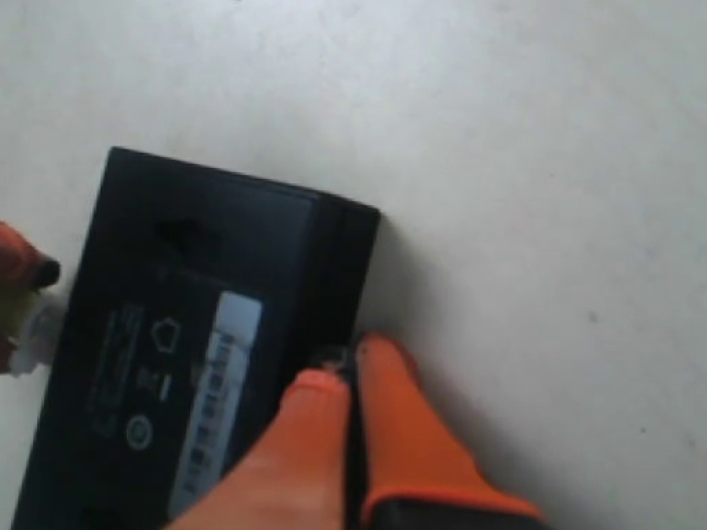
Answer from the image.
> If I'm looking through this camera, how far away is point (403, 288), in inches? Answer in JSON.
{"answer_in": 5.2}
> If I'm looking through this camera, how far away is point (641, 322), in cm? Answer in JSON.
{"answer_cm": 11.1}
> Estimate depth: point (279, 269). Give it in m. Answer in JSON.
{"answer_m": 0.111}
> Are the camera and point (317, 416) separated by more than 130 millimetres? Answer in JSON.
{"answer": false}
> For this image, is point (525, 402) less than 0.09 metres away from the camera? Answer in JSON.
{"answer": false}
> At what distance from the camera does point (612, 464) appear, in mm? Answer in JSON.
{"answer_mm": 112}
